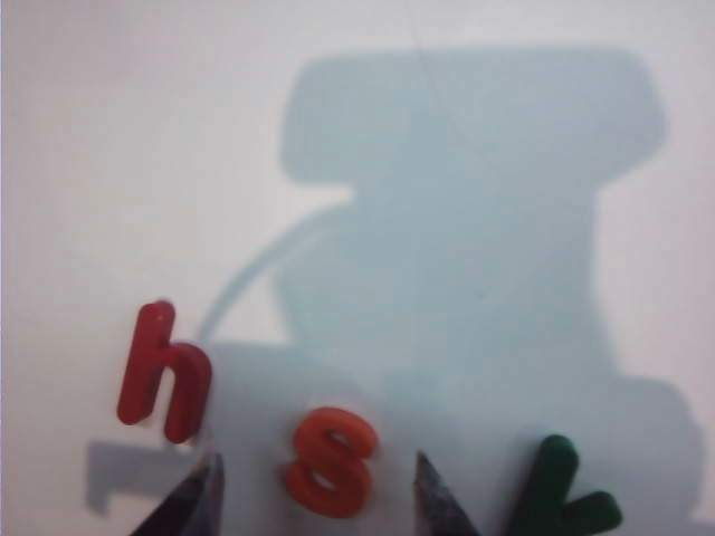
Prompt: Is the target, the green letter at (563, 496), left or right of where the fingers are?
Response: Confirmed: right.

